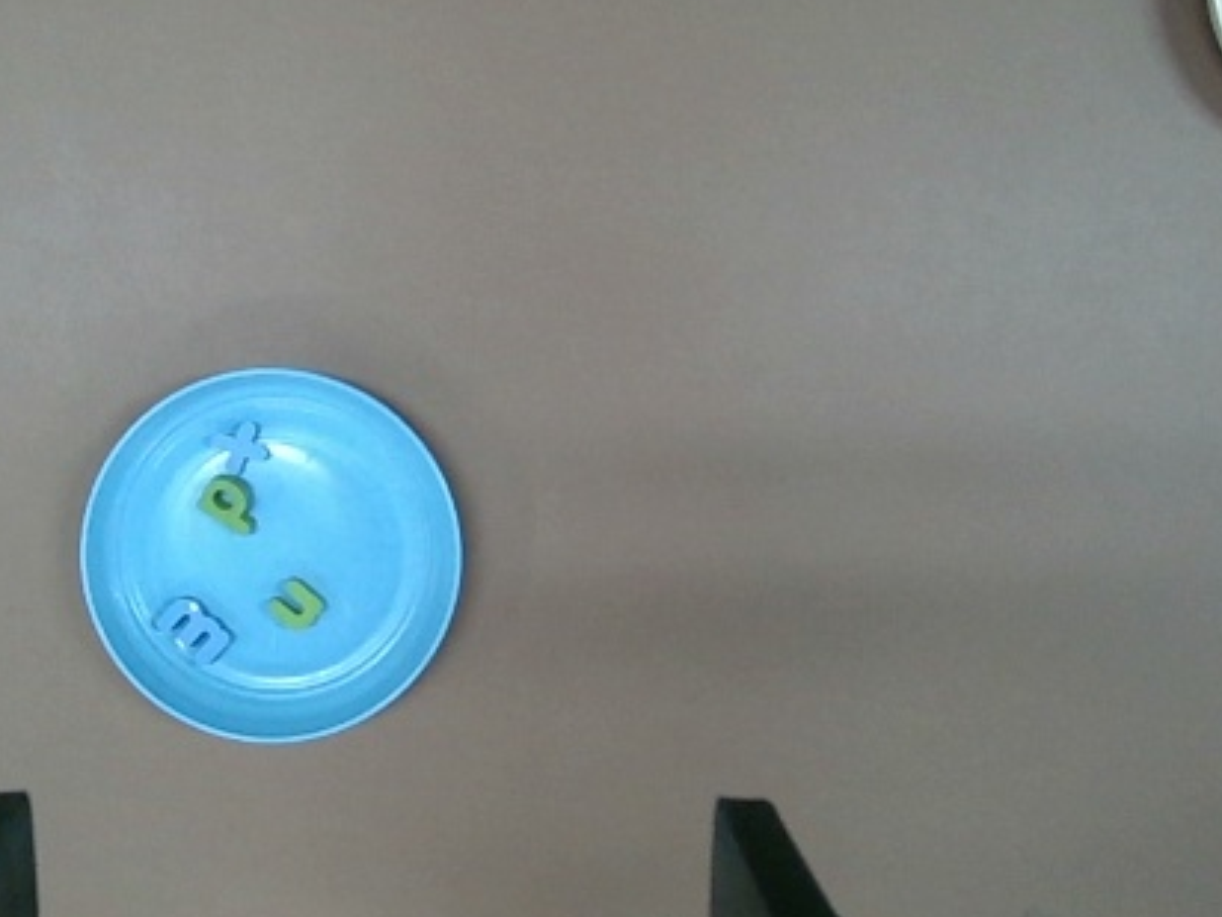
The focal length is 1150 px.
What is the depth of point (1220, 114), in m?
0.631
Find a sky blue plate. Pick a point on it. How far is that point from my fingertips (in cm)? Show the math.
Where the fingertips would meet: pixel (373, 863), depth ≈ 16.4 cm
Sky blue plate: pixel (274, 532), depth ≈ 62.2 cm
Forward = object depth - fingertip depth = 62.2 - 16.4 = 45.8 cm
Right of the fingertips ≈ -8.2 cm
Down from the fingertips ≈ -0.6 cm
Straight-line distance = sqrt(forward^2 + right^2 + down^2) = sqrt(45.8^2 + (-8.2)^2 + (-0.6)^2) = 46.5 cm
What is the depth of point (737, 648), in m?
0.641
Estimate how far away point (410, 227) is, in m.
0.619
